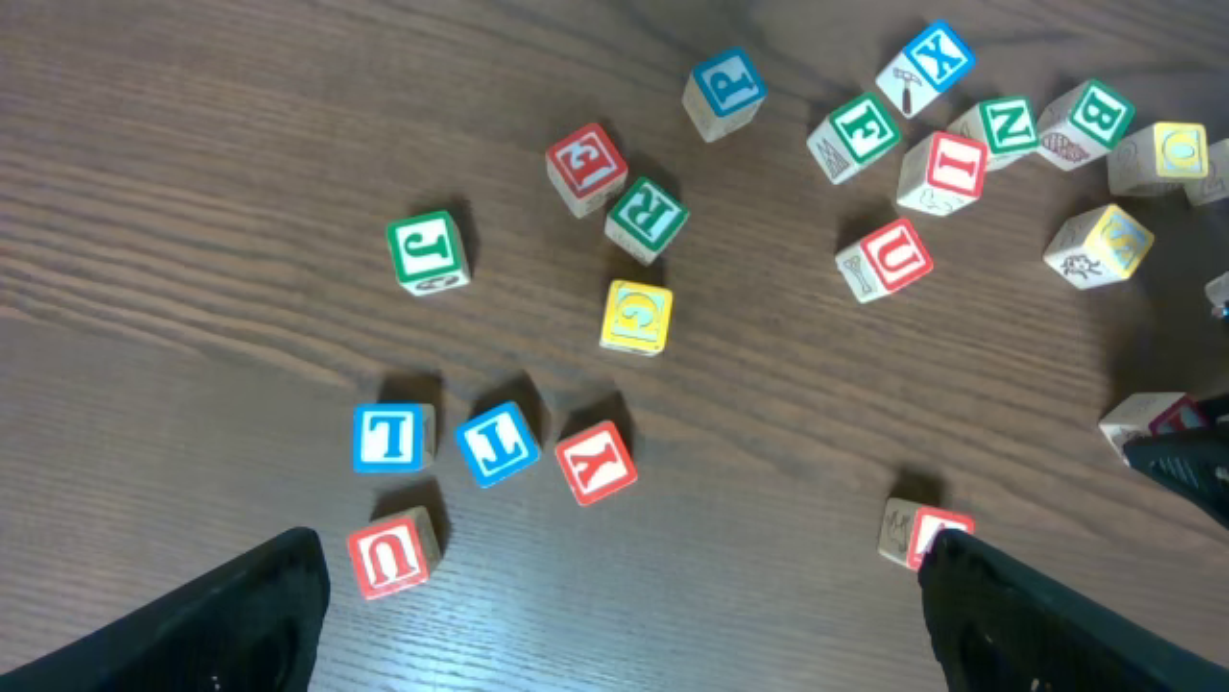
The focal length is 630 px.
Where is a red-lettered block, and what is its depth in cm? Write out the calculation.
Pixel: (596, 460)
Opposite edges: (582, 433), (610, 494)
Apparent size = sqrt((610 - 582)^2 + (494 - 433)^2) = 67 px
Physical size: about 3.1 cm
Distance from the camera = focal length * physical size / apparent size = 630 * 3.1 / 67 = 29.1 cm
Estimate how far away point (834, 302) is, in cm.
33.4
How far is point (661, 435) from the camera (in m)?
0.32
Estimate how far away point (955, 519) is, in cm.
29.8
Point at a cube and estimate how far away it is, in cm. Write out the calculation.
Pixel: (936, 58)
Opposite edges: (905, 46), (944, 91)
Apparent size = sqrt((944 - 905)^2 + (91 - 46)^2) = 60 px
Physical size: about 3.1 cm
Distance from the camera = focal length * physical size / apparent size = 630 * 3.1 / 60 = 32.5 cm
